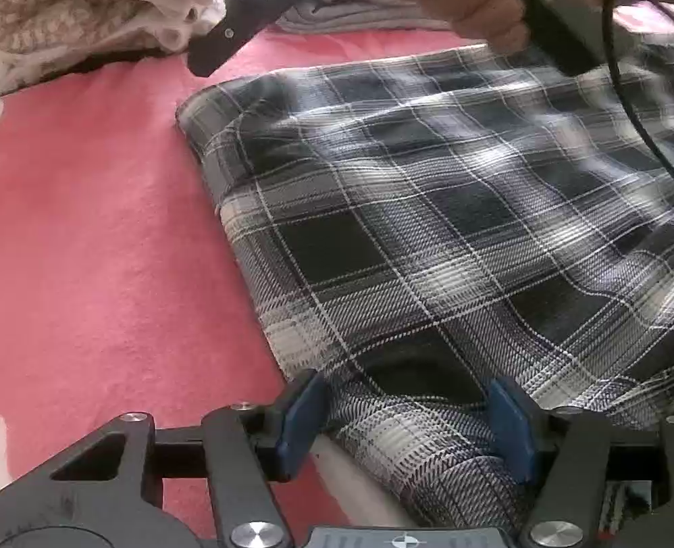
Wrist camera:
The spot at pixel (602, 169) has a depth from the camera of 9.4 in.
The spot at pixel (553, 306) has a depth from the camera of 6.7 in.
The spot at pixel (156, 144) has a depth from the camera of 10.2 in.
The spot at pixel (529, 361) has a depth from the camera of 6.1 in.
